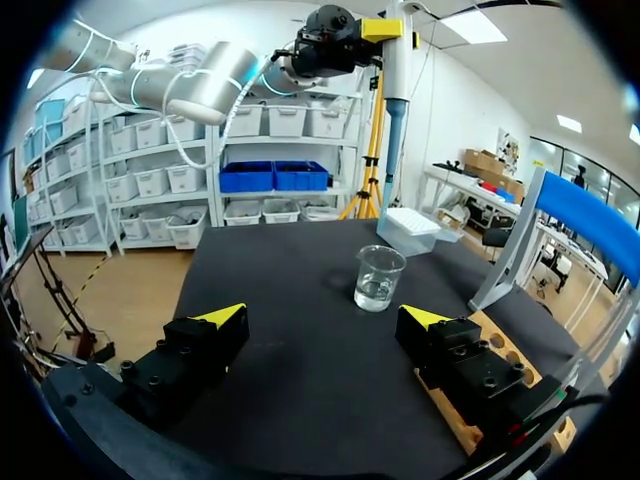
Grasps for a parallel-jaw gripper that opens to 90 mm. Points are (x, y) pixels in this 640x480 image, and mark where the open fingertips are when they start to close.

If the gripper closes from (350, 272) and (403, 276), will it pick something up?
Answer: Yes

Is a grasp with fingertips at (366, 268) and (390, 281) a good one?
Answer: No

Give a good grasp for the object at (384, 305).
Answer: [[348, 266], [407, 281]]

